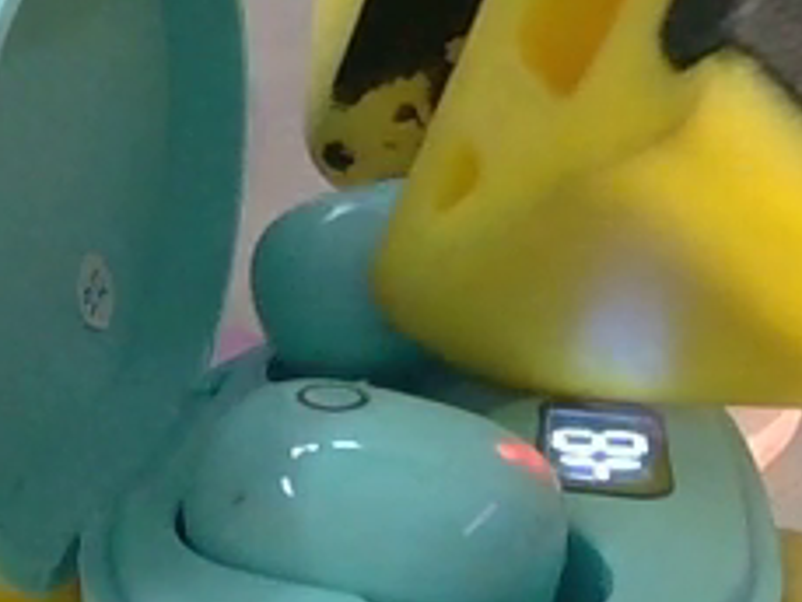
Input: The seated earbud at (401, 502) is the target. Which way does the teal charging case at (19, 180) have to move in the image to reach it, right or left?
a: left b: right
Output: b
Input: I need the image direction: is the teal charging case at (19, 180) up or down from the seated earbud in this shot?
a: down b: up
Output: b
